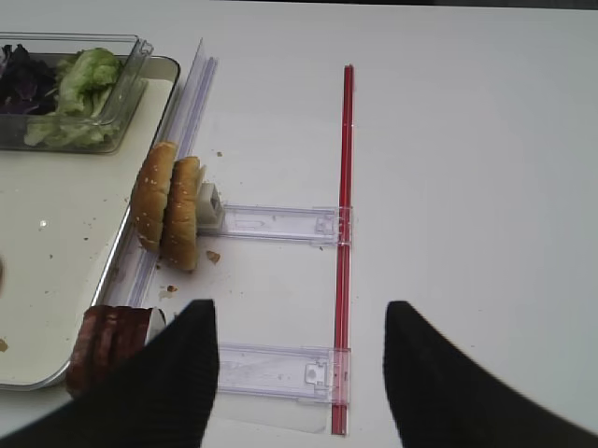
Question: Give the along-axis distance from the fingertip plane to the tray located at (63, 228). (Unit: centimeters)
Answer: Looks like 27.4cm.

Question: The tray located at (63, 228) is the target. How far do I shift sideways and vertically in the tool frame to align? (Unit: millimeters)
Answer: The gripper should go 209mm left and 90mm down.

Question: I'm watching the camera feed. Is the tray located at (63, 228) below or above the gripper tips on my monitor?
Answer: The tray located at (63, 228) appears above the gripper tips in the 2D image.

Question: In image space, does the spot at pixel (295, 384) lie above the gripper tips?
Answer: No.

